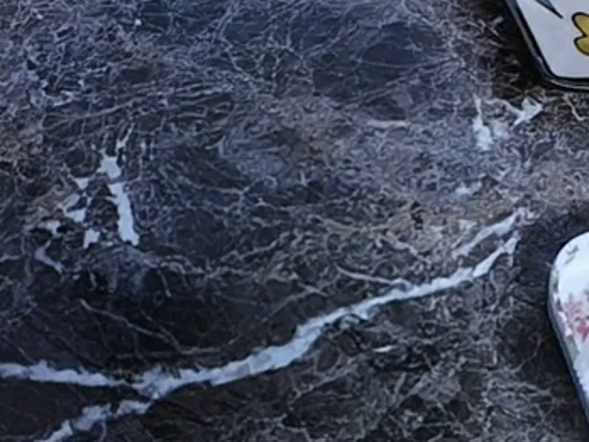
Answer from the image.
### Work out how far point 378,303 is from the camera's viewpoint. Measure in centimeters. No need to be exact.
Approx. 20cm

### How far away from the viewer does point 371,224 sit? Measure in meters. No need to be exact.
Approx. 0.21m

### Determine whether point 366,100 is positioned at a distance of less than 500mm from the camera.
Yes

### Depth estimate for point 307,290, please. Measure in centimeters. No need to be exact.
Approx. 20cm

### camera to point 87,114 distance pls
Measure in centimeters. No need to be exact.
Approx. 22cm

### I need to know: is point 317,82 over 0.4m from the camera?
No

